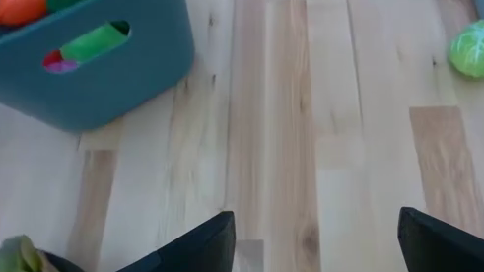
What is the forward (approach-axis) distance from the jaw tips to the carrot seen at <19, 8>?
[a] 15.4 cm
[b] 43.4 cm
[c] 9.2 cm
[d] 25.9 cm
d
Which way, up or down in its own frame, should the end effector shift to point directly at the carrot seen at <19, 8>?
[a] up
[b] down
a
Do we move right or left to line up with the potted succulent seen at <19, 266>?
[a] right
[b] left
b
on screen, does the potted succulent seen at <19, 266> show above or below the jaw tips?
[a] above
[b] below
b
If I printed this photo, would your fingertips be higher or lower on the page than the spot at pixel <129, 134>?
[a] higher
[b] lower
b
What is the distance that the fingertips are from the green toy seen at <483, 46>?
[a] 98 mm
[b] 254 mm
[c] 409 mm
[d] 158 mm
b
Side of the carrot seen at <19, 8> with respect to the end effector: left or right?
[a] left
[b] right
a
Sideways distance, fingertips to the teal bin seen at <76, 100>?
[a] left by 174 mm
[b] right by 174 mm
a
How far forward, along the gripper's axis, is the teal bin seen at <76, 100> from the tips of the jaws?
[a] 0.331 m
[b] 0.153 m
b
